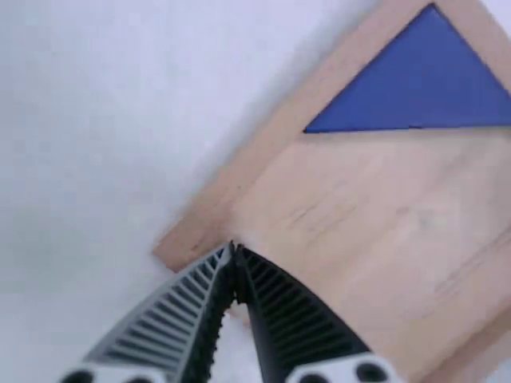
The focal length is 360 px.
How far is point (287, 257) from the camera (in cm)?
12.9
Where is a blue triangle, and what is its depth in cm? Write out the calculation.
Location: (423, 84)
Endpoints: (404, 29), (408, 128)
Apparent size = √((408 − 404)² + (128 − 29)²) = 99 px
True size ≈ 2.8 cm
Depth = focal length × true size / apparent size = 360 × 2.8 / 99 = 10.2 cm
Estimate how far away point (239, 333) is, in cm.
13.1
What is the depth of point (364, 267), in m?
0.130
